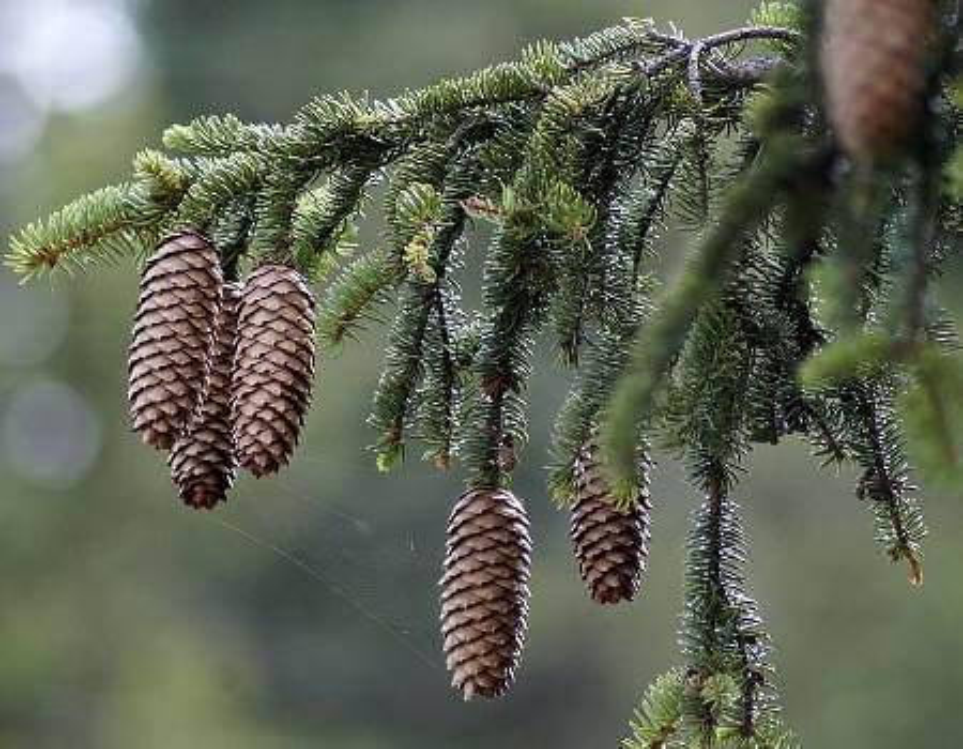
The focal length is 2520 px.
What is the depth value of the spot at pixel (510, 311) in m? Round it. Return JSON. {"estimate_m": 1.3}
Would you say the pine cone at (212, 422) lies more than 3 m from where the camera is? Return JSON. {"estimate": false}
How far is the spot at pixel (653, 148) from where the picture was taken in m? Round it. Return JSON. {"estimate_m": 1.3}
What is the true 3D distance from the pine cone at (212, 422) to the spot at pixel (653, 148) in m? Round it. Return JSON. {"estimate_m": 0.3}
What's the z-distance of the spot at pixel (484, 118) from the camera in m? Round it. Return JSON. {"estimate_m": 1.3}
